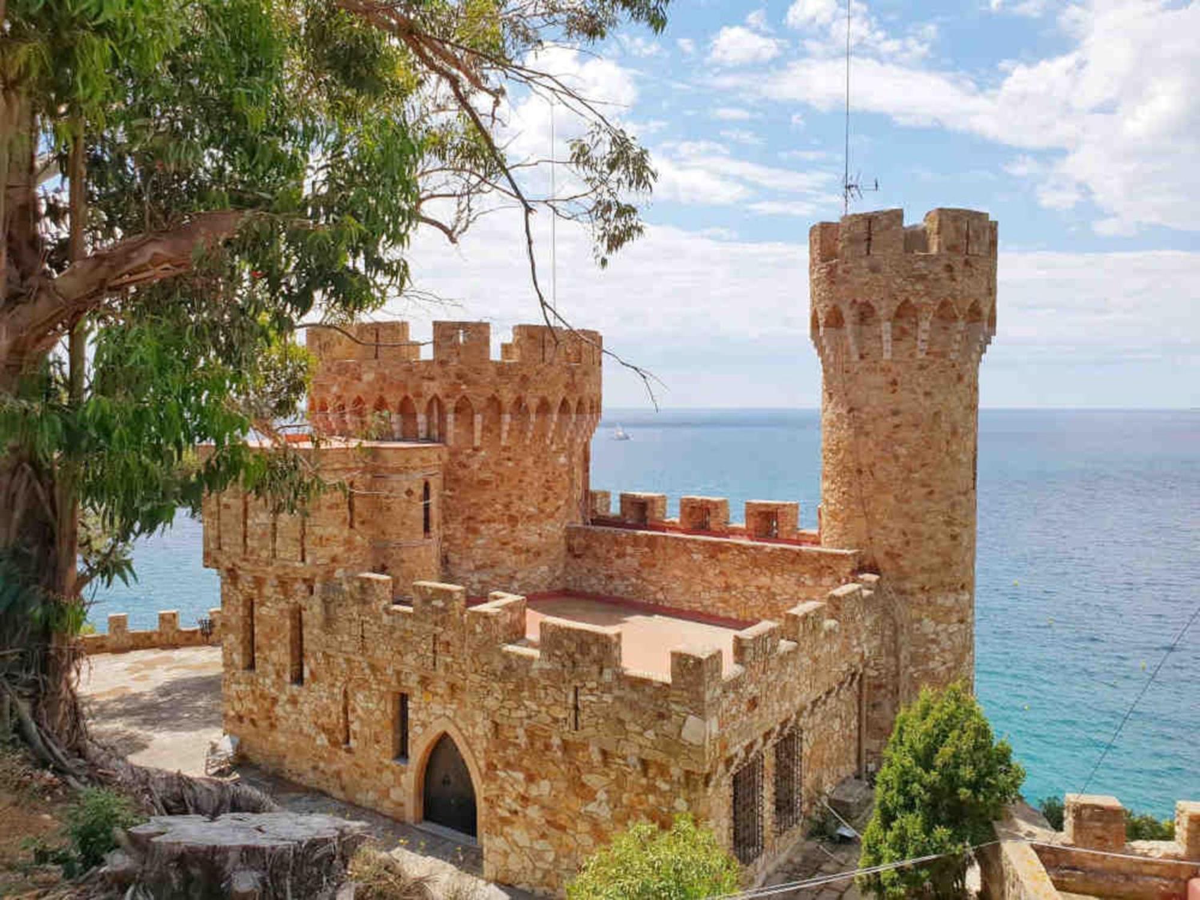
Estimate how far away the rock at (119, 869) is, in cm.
531.2
